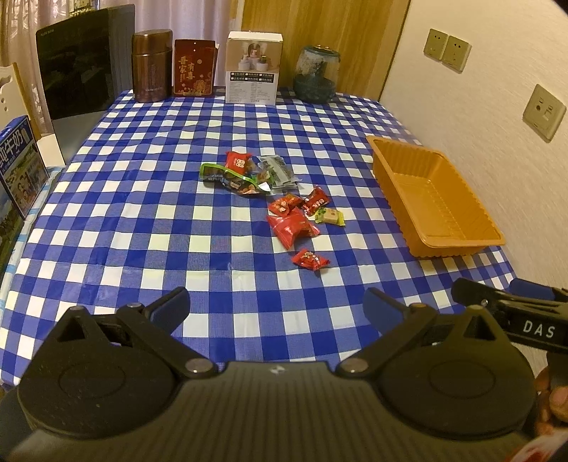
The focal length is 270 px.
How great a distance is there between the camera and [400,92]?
0.727 metres

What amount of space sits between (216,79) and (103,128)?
1.245ft

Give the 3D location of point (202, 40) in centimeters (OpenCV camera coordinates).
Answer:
(-18.6, -46.1, 52.8)

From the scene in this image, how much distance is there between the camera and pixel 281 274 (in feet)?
1.074

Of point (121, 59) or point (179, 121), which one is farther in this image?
point (121, 59)

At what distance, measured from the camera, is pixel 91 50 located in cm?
57.1

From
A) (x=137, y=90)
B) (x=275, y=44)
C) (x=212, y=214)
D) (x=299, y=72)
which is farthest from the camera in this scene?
(x=299, y=72)

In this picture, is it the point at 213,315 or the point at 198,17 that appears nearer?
the point at 213,315

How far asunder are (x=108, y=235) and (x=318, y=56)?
649 millimetres

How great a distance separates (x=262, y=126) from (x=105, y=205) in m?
0.382

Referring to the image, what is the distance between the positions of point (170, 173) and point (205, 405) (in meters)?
0.434

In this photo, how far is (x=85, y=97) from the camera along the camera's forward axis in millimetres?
692

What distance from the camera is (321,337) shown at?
0.275m

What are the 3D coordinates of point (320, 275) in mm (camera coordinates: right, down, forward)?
(56, 66, 332)

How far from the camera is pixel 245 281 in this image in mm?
313

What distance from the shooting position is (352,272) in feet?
1.118

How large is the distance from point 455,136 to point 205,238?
25.04 inches

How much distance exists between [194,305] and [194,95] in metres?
0.593

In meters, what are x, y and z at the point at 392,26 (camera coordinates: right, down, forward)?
(0.380, -0.651, 0.626)

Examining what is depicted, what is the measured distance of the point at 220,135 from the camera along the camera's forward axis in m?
0.531

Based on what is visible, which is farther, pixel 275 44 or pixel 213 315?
pixel 275 44

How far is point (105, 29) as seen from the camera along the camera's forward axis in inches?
20.95

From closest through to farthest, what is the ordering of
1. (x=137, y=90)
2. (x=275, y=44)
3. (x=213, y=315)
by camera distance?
(x=213, y=315) → (x=275, y=44) → (x=137, y=90)
